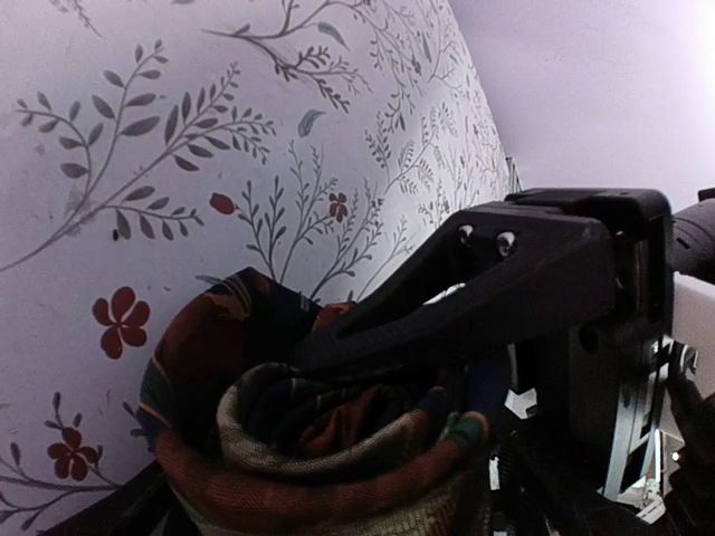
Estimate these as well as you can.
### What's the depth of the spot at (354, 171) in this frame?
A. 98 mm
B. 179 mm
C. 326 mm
B. 179 mm

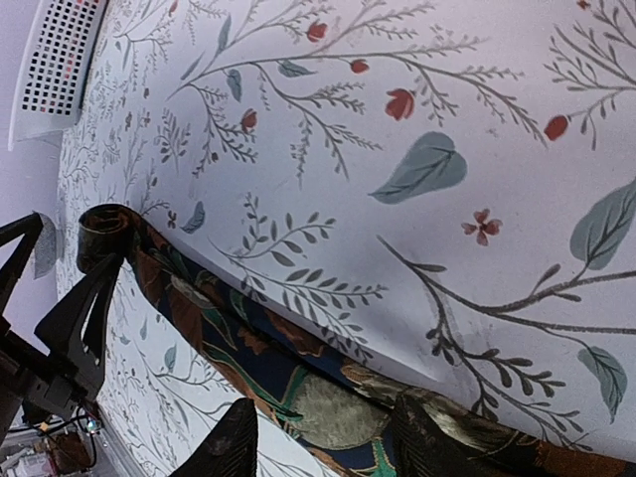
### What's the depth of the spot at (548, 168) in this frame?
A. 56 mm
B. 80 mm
B. 80 mm

